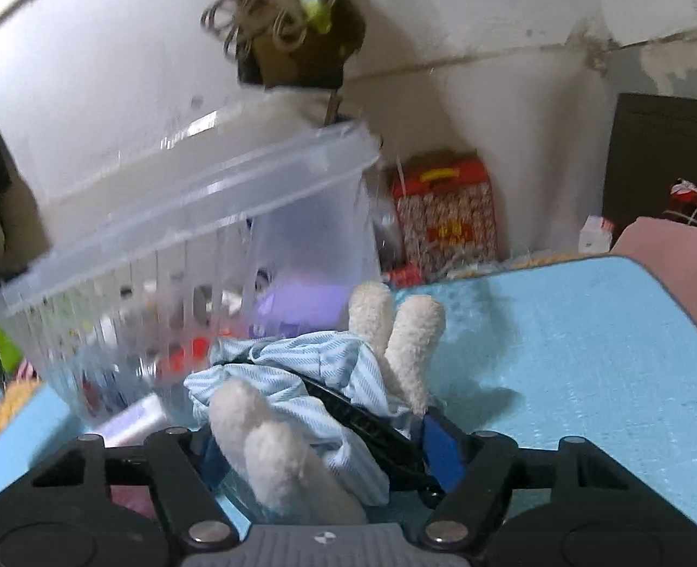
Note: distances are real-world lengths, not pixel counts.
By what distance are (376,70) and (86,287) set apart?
95.9 cm

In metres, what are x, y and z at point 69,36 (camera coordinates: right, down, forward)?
(-0.807, -0.760, 0.810)

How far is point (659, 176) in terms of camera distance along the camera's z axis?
30.12 inches

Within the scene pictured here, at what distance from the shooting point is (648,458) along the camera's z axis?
117 millimetres

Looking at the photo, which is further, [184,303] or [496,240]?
[496,240]

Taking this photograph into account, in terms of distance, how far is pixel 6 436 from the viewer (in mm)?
270

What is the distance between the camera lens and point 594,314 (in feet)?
0.688

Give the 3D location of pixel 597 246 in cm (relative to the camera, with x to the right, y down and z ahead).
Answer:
(68.1, -11.3, 95.1)

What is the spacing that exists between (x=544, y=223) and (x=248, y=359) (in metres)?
1.165

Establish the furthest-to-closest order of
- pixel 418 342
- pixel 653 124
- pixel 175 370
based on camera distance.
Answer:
pixel 653 124 → pixel 175 370 → pixel 418 342

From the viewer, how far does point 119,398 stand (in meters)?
0.228

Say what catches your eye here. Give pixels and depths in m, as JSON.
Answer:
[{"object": "blue mat", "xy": [580, 362], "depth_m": 0.180}, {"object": "blue striped dress", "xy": [343, 362], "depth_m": 0.119}, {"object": "basket", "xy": [206, 199], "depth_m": 0.152}, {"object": "packet", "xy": [136, 421], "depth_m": 0.147}]

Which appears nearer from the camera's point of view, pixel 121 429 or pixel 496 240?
pixel 121 429

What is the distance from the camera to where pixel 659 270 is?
22.32 inches

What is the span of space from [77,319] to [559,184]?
120.7cm

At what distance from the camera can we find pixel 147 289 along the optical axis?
177mm

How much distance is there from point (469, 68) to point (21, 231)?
1.459m

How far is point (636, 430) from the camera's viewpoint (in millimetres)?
131
